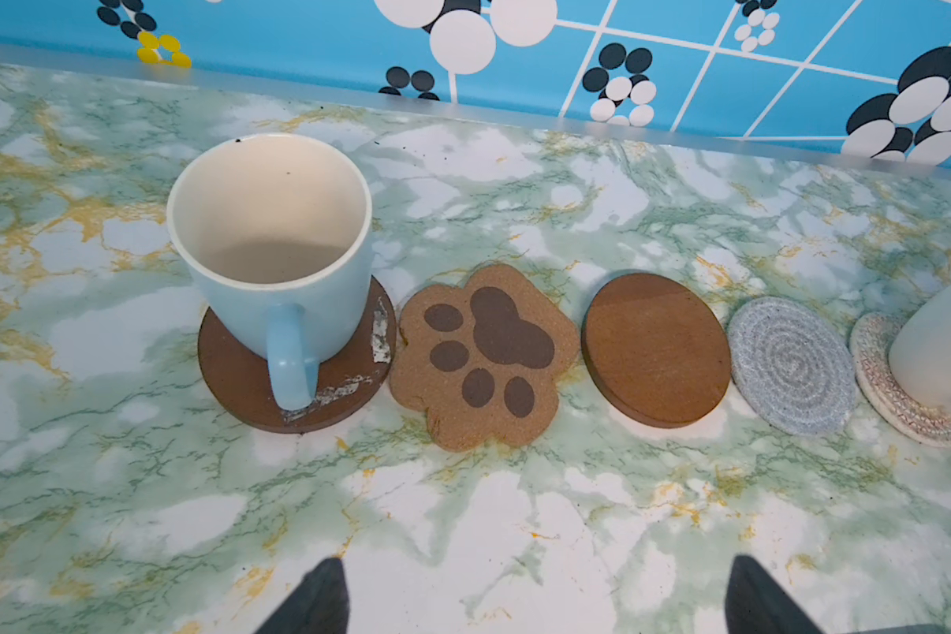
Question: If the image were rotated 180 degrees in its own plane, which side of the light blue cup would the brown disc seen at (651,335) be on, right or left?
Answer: left

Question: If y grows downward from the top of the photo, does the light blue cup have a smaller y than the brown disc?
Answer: yes

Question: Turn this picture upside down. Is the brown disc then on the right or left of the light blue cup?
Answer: left

